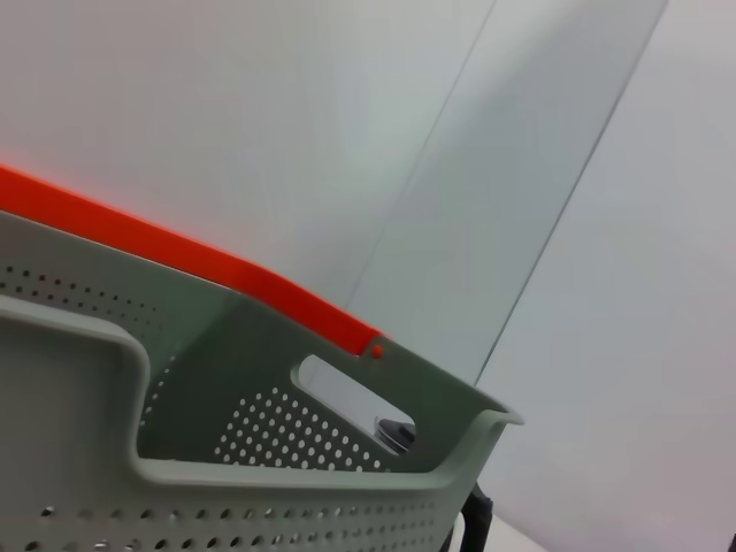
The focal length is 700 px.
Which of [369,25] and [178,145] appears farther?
[369,25]

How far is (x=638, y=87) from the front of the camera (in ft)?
3.01

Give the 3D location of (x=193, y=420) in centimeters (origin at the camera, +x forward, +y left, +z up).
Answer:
(51.1, 12.1, -10.2)

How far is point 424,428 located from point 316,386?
27.2 centimetres

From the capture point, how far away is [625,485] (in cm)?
86.3

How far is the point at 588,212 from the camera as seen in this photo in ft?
3.05

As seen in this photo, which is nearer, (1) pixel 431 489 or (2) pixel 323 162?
(1) pixel 431 489

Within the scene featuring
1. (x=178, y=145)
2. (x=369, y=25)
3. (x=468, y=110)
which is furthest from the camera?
(x=468, y=110)

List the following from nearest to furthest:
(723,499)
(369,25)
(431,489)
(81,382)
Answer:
(81,382) < (431,489) < (369,25) < (723,499)

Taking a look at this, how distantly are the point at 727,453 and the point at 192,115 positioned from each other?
0.71 m

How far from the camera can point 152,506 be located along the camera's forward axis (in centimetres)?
20.2

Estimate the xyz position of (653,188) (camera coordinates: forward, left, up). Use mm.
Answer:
(891, -369, 116)

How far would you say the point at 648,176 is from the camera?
897mm

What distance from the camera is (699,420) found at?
83.0 cm

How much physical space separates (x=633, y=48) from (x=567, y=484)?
56.2cm

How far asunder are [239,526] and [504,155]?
24.24 inches

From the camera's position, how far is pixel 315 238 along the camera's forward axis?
1.968 ft

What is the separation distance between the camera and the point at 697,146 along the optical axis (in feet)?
2.86

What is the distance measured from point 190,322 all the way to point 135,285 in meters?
0.06

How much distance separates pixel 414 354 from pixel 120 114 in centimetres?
23.6

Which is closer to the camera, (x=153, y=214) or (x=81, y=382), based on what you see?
(x=81, y=382)

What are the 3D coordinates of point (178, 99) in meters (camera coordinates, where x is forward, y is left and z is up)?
(0.451, 0.116, 0.116)

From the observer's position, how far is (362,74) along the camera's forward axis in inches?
22.04
